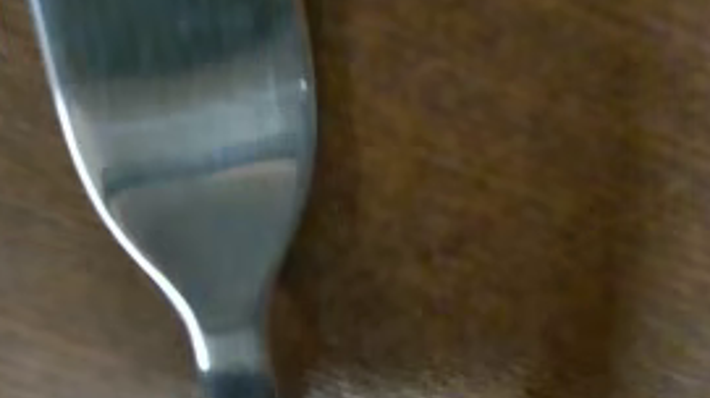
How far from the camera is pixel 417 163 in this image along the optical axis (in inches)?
3.60

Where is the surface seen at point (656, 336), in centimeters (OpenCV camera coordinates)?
(3.3, 1.5, 9.9)

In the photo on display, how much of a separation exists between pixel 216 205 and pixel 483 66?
1.22 inches

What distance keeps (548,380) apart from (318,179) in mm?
35

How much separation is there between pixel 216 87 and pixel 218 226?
0.015 m

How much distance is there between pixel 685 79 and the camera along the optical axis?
0.093 metres

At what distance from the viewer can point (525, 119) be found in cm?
9.2

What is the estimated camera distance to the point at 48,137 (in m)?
0.086

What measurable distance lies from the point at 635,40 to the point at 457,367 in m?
0.040

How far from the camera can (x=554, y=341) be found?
0.320 ft

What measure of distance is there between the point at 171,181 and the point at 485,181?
0.109 feet

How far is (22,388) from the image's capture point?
0.301 ft

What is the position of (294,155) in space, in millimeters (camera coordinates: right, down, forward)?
(-6, -4, 87)

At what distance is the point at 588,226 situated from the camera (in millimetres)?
95

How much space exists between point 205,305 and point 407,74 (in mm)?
33

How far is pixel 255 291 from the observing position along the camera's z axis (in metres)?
0.092

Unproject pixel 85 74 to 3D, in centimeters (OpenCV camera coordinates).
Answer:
(-2.6, -1.2, 8.0)

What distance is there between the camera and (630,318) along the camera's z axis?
0.321 ft
